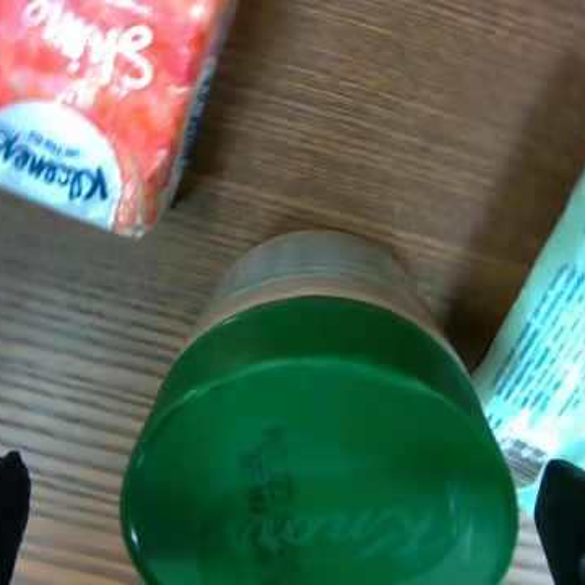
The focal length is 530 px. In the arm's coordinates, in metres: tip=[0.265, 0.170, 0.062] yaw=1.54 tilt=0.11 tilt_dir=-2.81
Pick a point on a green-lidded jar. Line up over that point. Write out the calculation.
Green-lidded jar: pixel (317, 472)
Where the gripper would land: (281, 484)
Offset right in the picture ≈ 0.006 m
Offset up in the picture ≈ 0.011 m
Picture right, in the arm's axes = (cos(yaw), sin(yaw)) = (cos(1.54), sin(1.54)) = (0.031, 1.000)
Picture up, in the arm's axes = (-sin(yaw), cos(yaw)) = (-1.000, 0.031)
Move = offset right × picture right + offset up × picture up = 0.006 × (0.031, 1.000) + 0.011 × (-1.000, 0.031) = (-0.011, 0.006) m
New position = tip + move = (0.265, 0.170) + (-0.011, 0.006) = (0.254, 0.176) m
Distance to move = √((-0.011)² + 0.006²) = 0.013 m
Already lined up (within 0.02 m)? 0.013 < 0.02, so yes
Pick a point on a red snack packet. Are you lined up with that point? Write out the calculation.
Red snack packet: pixel (83, 72)
Where the gripper would land: (281, 484)
Offset right in the picture ≈ -0.047 m
Offset up in the picture ≈ 0.073 m
Picture right, in the arm's axes = (cos(yaw), sin(yaw)) = (cos(1.54), sin(1.54)) = (0.031, 1.000)
Picture up, in the arm's axes = (-sin(yaw), cos(yaw)) = (-1.000, 0.031)
Move = offset right × picture right + offset up × picture up = -0.047 × (0.031, 1.000) + 0.073 × (-1.000, 0.031) = (-0.074, -0.045) m
New position = tip + move = (0.265, 0.170) + (-0.074, -0.045) = (0.191, 0.125) m
Distance to move = √((-0.074)² + (-0.045)²) = 0.087 m
Lined up (within 0.02 m)? 0.087 ≥ 0.02, so no
